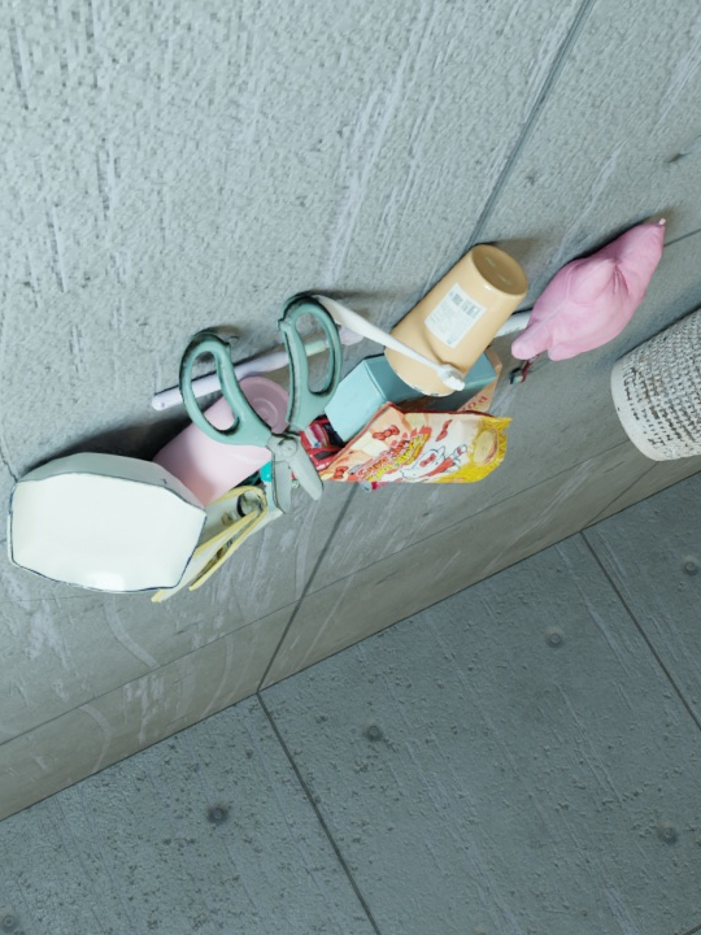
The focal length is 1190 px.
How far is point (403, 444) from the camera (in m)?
1.123
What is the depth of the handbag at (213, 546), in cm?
126.6
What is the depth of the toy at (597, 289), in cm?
115.9
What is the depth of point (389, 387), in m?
1.144
